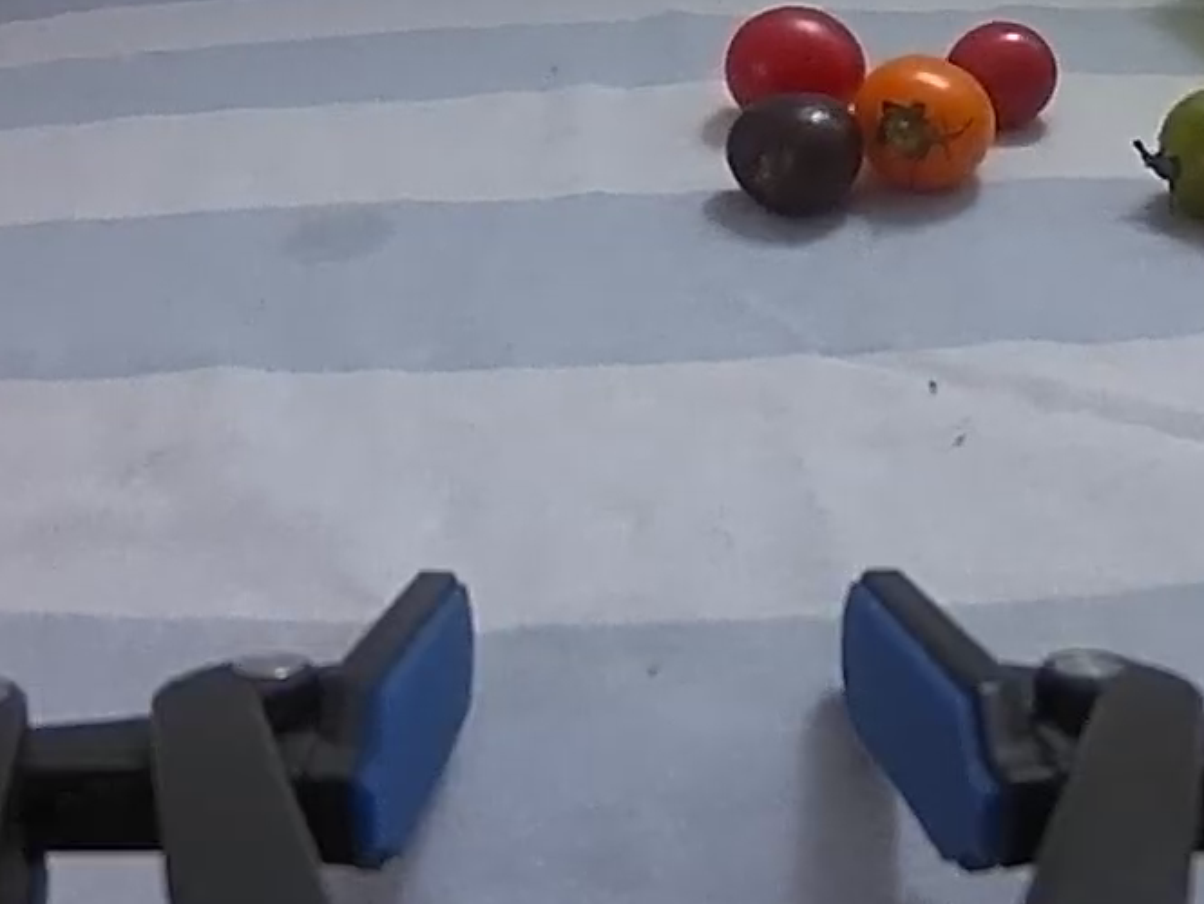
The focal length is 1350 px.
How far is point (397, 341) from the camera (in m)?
0.232
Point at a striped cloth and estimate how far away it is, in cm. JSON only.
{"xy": [86, 346], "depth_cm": 23.2}
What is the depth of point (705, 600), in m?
0.177
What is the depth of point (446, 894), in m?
0.138
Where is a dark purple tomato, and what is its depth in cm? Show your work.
Location: (790, 151)
Opposite edges: (728, 155), (862, 155)
Span in the image = 862 − 728 = 134 px
True span ≈ 2.6 cm
Distance from the camera = focal length × true span / span in the image = 1350 × 2.6 / 134 = 26.2 cm
